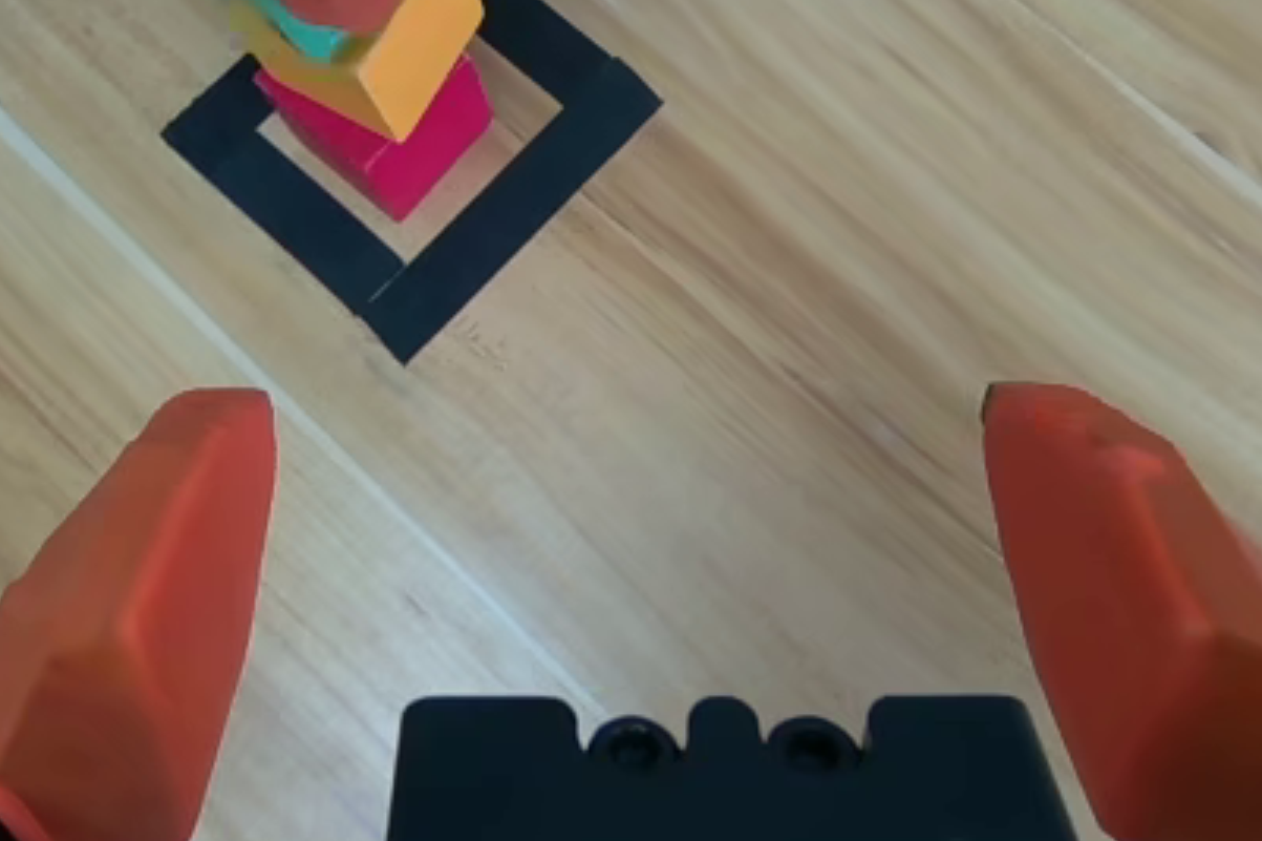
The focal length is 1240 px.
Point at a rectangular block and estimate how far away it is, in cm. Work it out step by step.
Position in the image: (388, 74)
Edge pixels: (280, 84), (479, 15)
Apparent size = sqrt((479 - 280)^2 + (84 - 15)^2) = 211 px
True size: about 5.1 cm
Distance from the camera = focal length * true size / apparent size = 1240 * 5.1 / 211 = 30.0 cm
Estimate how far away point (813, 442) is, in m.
0.320
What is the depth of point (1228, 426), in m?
0.312
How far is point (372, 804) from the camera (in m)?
0.309
